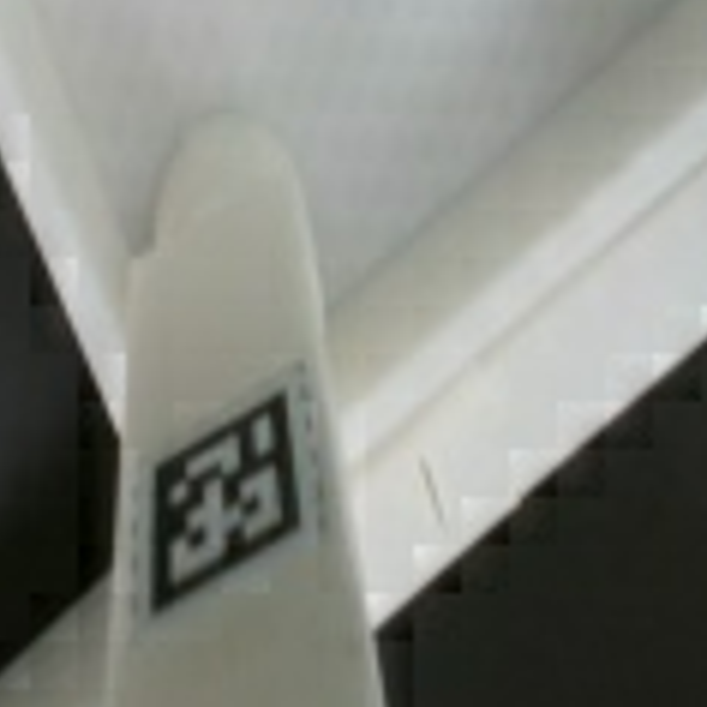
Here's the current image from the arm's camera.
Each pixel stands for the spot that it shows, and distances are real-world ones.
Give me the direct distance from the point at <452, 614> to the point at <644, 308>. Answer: 7.1 centimeters
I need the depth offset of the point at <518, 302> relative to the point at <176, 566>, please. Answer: 6.2 centimeters
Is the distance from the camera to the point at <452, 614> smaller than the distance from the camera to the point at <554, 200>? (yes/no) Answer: no
